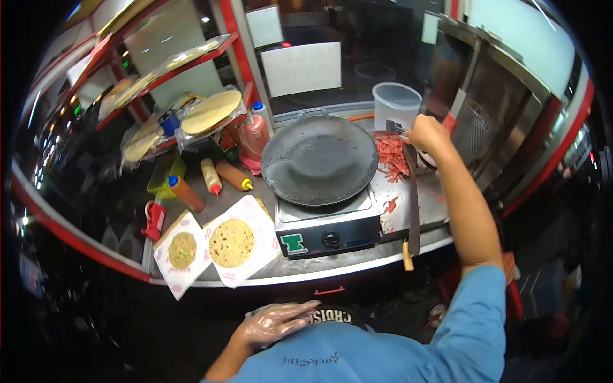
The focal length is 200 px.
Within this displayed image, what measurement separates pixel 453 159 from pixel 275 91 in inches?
26.86

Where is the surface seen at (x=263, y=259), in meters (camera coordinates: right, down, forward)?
(-0.148, 0.193, 0.568)

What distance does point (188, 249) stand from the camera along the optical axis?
59.4cm

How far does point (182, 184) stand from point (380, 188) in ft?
2.194

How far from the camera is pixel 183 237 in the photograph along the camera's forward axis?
631 mm

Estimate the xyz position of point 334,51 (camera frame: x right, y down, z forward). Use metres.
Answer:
(0.083, -0.541, 0.582)

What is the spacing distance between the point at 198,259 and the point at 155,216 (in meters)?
0.295

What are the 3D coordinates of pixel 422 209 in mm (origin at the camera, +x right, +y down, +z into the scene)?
(350, 41, 554)

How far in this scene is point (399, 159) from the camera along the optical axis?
64.4 cm

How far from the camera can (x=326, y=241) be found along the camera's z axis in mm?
501

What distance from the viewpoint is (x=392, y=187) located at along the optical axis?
1.993ft

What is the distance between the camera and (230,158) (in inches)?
29.85

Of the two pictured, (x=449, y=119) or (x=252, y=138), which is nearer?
(x=449, y=119)

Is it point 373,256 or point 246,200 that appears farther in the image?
point 246,200

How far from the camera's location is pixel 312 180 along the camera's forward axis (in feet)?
1.696

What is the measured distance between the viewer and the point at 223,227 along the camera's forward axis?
63.3 cm

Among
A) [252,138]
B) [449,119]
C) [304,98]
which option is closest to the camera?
[449,119]

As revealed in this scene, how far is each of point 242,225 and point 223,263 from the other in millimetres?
144

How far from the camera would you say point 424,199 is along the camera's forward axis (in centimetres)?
57.5

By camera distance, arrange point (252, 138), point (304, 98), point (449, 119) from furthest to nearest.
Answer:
point (304, 98) → point (252, 138) → point (449, 119)

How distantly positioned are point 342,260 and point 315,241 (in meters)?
0.107

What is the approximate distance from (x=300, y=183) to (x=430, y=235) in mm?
455
